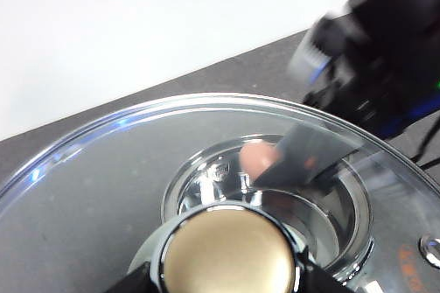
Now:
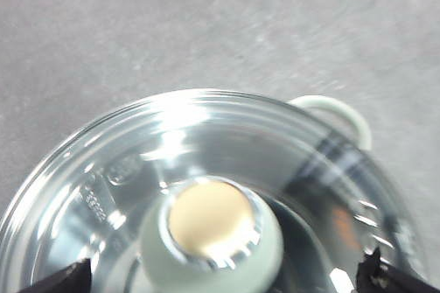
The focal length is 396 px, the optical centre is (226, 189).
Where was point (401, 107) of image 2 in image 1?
hidden
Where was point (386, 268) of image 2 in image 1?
on the gripper
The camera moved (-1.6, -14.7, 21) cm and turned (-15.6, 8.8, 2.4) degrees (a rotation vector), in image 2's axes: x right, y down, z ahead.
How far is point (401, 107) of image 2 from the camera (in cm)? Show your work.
Same point in image 1: hidden, so can't triangulate
Estimated depth ≈ 46.4 cm
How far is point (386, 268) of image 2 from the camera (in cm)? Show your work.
Same point in image 1: it moves with the camera, so can't triangulate
Estimated depth ≈ 11.8 cm
